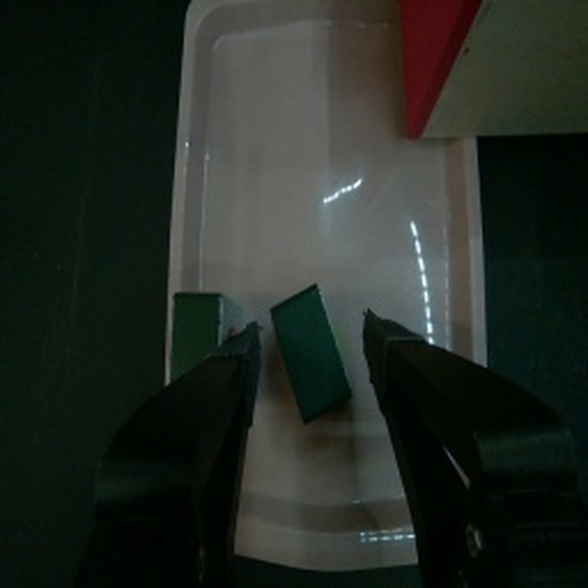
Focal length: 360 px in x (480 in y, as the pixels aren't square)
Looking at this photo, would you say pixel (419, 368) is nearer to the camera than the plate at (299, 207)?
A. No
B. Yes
B
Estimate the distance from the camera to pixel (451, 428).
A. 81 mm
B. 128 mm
A
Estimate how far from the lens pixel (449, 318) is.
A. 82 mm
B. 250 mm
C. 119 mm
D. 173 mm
D
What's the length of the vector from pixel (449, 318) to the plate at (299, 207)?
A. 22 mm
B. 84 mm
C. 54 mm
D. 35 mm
B
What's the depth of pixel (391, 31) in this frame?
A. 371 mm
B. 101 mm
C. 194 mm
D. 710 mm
C
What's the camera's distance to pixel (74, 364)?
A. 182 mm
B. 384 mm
A
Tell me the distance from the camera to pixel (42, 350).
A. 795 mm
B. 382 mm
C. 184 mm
C
